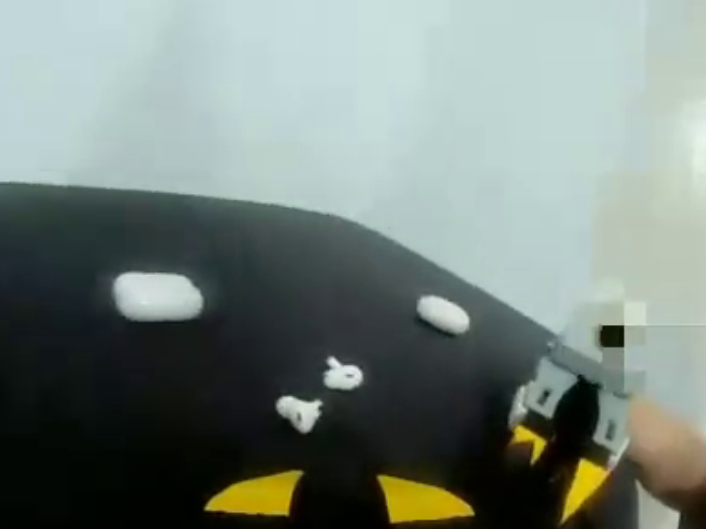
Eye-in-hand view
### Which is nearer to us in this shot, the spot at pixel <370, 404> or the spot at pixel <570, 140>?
The spot at pixel <370, 404>

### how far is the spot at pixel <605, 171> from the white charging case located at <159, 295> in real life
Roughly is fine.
Roughly 76 cm

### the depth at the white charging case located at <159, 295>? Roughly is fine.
Roughly 22 cm

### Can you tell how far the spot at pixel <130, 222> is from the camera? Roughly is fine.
Roughly 36 cm

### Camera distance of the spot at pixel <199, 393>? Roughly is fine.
Roughly 18 cm

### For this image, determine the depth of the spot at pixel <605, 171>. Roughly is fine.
Roughly 62 cm

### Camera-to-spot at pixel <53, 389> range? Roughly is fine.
Roughly 13 cm

